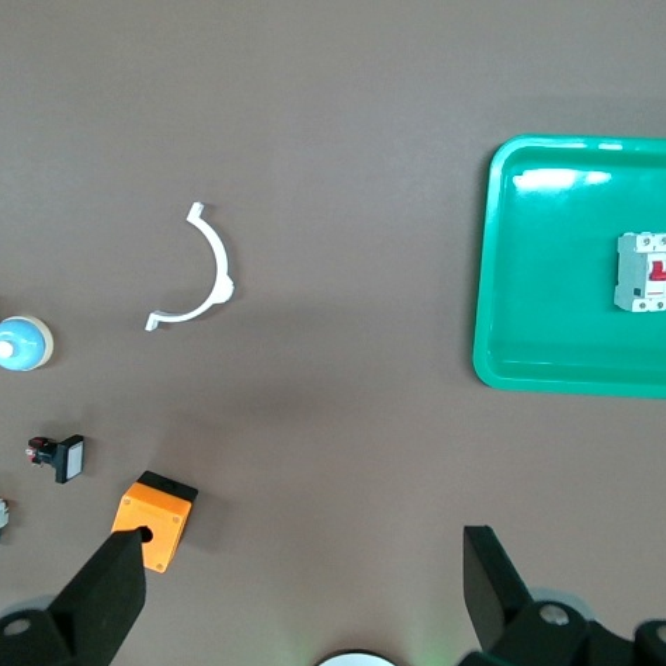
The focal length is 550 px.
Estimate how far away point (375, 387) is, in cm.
62.6
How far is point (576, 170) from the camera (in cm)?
56.5
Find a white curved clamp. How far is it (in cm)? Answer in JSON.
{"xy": [225, 287], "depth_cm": 59.2}
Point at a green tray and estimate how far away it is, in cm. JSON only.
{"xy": [565, 196], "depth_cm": 57.1}
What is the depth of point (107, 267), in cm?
61.4
